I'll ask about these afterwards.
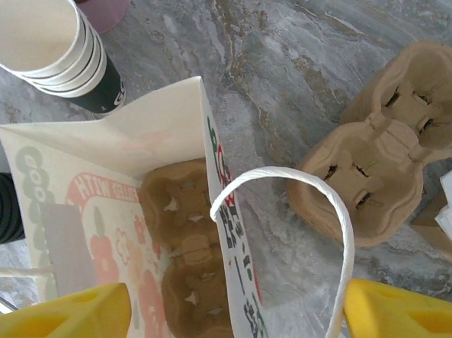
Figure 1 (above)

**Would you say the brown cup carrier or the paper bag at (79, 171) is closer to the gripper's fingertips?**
The paper bag.

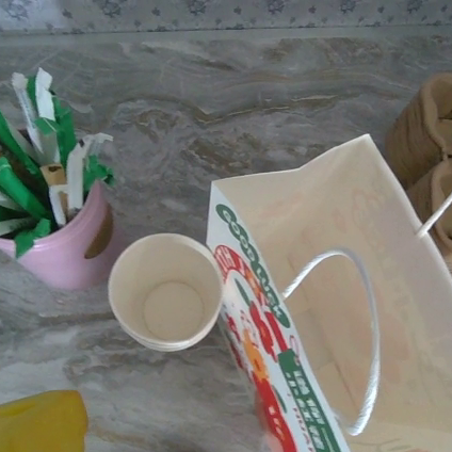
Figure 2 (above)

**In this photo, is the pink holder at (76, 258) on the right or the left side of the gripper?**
Left.

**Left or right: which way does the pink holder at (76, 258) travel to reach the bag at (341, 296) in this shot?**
Right.

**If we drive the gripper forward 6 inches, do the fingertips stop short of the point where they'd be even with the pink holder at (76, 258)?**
Yep.

